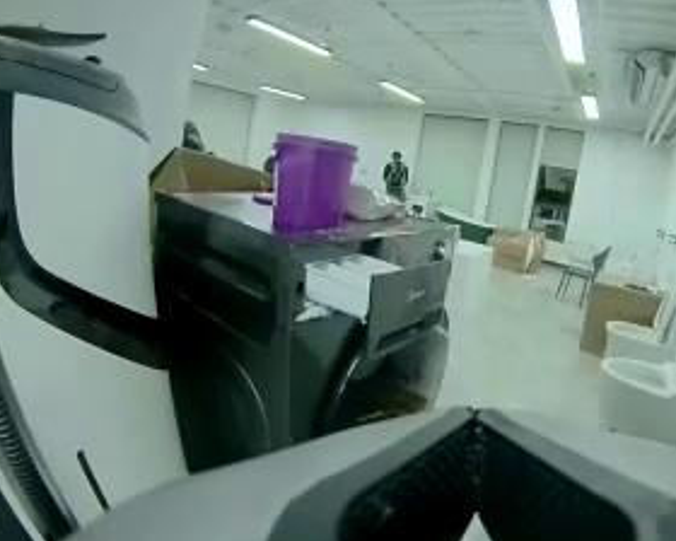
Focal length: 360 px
Input: Quick one: depth of point <363, 286>? Round it.
Output: around 2 feet
Input: Range to point <334, 117>? Round it.
Output: around 16 feet
Input: Estimate the distance between the camera and point <346, 165>. Round it.
Output: around 2 feet
Input: What distance is point <257, 365> from the camera at? Round it.
Output: around 2 feet
Input: How much farther from the viewer is point <240, 78> than point <585, 105>? Round it.
Output: around 4 feet
Input: I'm wondering how far the drawer near <377, 288> is from point <346, 165>. Round it.
Output: around 1 foot
